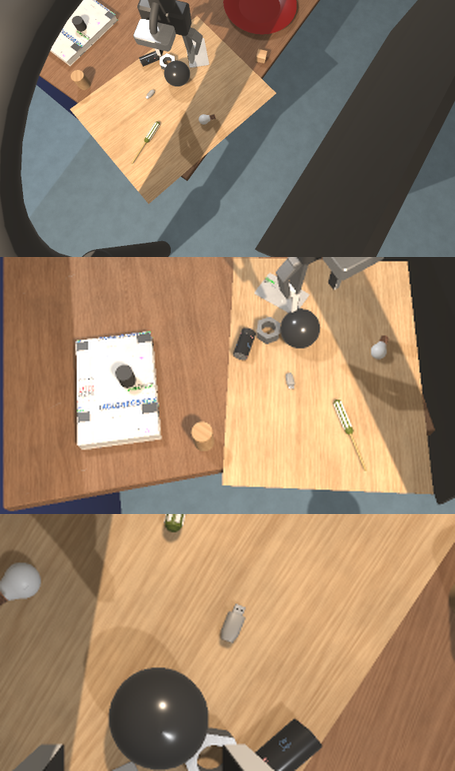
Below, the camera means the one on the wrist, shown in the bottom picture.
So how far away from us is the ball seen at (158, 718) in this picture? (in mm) 209mm
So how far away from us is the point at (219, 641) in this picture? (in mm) 283mm
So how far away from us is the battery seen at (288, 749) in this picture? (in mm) 271mm
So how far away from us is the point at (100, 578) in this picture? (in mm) 261mm
